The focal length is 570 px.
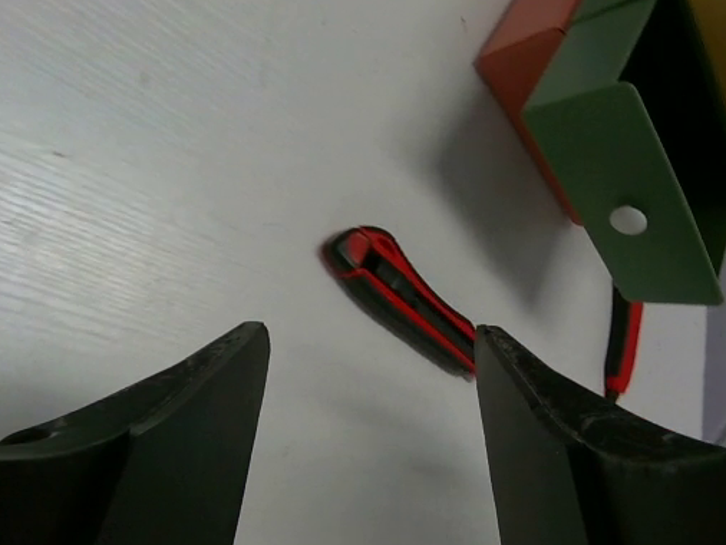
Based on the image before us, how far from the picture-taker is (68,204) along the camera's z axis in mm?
231

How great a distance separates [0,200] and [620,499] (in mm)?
234

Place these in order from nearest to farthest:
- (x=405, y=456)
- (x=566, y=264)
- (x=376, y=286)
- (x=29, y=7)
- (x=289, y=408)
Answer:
(x=29, y=7), (x=289, y=408), (x=376, y=286), (x=405, y=456), (x=566, y=264)

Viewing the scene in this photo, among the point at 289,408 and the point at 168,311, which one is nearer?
the point at 168,311

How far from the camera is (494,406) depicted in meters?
0.12

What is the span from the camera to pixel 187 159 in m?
0.27

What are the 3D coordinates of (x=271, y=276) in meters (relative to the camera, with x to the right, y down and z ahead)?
(-0.046, 0.002, 0.292)

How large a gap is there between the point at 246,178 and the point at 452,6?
0.23 m

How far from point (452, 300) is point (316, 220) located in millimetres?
125

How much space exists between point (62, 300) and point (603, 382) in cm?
47.6

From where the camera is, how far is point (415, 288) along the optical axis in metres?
0.34

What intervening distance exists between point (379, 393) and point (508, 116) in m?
0.25

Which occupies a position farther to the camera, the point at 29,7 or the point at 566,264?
the point at 566,264

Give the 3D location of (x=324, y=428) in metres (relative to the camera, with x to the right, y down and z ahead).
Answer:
(-0.020, 0.085, 0.308)

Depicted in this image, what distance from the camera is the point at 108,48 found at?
245 mm

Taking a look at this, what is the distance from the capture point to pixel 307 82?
0.32 m

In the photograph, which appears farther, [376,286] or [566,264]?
[566,264]

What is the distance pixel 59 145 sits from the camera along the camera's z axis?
0.23m

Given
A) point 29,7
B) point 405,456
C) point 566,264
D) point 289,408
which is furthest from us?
point 566,264

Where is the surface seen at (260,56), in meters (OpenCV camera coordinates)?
(-0.053, -0.113, 0.297)

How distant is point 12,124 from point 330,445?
0.693ft

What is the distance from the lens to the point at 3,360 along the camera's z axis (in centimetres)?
21.2

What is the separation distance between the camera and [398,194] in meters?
0.36
